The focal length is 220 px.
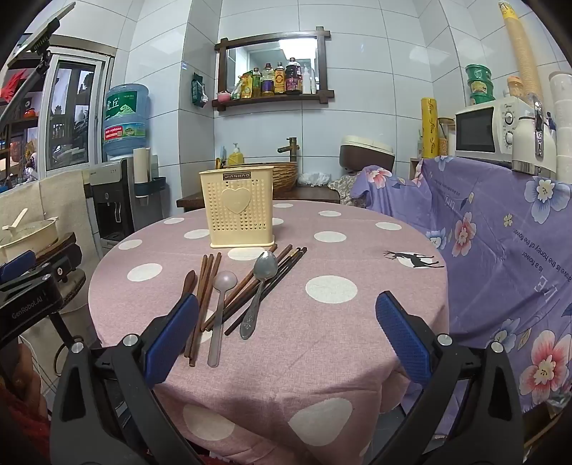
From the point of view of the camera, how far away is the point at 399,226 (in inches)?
20.94

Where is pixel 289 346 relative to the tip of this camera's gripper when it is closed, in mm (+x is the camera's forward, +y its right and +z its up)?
(65, 2, -76)

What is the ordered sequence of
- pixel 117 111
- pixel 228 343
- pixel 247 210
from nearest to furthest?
pixel 228 343
pixel 247 210
pixel 117 111

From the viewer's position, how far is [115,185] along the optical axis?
792mm

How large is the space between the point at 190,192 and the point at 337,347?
1.160 metres

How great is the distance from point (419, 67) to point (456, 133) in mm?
648

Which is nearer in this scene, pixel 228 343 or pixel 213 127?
pixel 228 343

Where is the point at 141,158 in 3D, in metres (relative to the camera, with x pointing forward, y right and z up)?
(0.804, -0.662, 0.331)

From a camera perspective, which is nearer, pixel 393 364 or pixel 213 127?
pixel 393 364

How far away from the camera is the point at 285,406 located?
13.6 centimetres

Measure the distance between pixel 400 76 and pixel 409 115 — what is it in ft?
0.913

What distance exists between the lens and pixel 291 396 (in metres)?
0.140

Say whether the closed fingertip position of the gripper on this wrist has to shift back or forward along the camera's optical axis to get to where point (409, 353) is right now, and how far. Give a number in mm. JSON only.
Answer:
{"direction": "back", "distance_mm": 61}

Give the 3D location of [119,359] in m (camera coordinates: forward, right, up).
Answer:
(0.049, -0.058, -0.044)

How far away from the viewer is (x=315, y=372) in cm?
16.1

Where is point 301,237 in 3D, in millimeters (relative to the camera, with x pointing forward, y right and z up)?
(482, 32, -14)

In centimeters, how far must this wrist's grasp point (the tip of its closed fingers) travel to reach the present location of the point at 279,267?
21.7

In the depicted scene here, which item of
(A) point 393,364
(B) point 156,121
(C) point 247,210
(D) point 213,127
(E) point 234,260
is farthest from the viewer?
(D) point 213,127

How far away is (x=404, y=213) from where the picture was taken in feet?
2.595

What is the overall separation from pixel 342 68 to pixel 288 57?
13.91 inches

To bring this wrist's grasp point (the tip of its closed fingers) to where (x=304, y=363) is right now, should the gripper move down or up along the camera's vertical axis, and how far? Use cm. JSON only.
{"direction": "down", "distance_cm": 8.3}

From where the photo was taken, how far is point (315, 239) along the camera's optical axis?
464 millimetres

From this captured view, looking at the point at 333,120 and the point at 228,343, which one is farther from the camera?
the point at 333,120

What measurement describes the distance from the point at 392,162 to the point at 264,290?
3.417 ft

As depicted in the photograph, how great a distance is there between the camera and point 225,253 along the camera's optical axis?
0.409m

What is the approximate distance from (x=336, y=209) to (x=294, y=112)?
0.827m

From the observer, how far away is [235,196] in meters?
0.399
